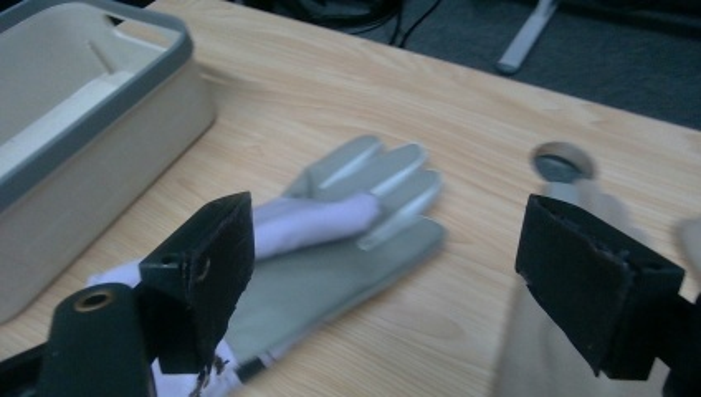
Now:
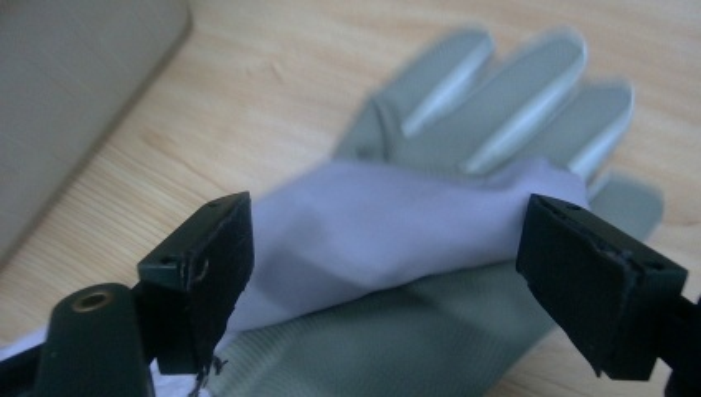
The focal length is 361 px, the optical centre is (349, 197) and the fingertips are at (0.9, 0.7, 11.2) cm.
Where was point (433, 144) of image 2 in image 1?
[335, 192]
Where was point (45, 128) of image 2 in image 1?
[130, 171]
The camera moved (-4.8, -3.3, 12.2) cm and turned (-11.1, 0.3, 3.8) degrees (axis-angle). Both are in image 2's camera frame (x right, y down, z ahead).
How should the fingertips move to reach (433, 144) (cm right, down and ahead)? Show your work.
Match in image 1: (335, 192)
Lens distortion: small
With the camera's turn undone = (335, 192) rotated by (11.1, -0.3, -3.8) degrees = (330, 122)
Disparity in x = 330 − 433 = -103 px
Pixels from centre = 330 − 349 = -19 px
Depth = (focal length × move right − pixels from centre × move ahead) ÷ disparity = (361 × (-4.8) − (-19) × 12.2) ÷ (-103) = (-1732.8 − (-231.8)) ÷ (-103) = -1501 ÷ (-103) = 14.6 cm
Right of the camera = (x − centre x) × depth ÷ focal length = (433 − 349) × 14.6 ÷ 361 = 3.4 cm
Down from the camera = (y − centre y) × depth ÷ focal length = (144 − 197) × 14.6 ÷ 361 = -2.1 cm
Offset = (right, down, depth) − fingertips = (3.4, -2.1, 14.6) − (0.9, 0.7, 11.2) = (2.5, -2.8, 3.4) cm
Between the fingers? no
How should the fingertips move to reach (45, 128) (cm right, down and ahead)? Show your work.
Match in image 1: (130, 171)
Lens distortion: small
With the camera's turn undone = (130, 171) rotated by (11.1, -0.3, -3.8) degrees = (117, 114)
Disparity in x = 117 − 45 = 72 px
Pixels from centre = 117 − 349 = -232 px
Depth = (focal length × move right − pixels from centre × move ahead) ÷ disparity = (361 × (-4.8) − (-232) × 12.2) ÷ 72 = (-1732.8 − (-2830.4)) ÷ 72 = 1097.6 ÷ 72 = 15.2 cm
Right of the camera ≈ -13.0 cm
Down from the camera ≈ -3.0 cm
Offset = (right, down, depth) − fingertips = (-13.0, -3.0, 15.2) − (0.9, 0.7, 11.2) = (-13.9, -3.7, 4.0) cm
Between the fingers? no
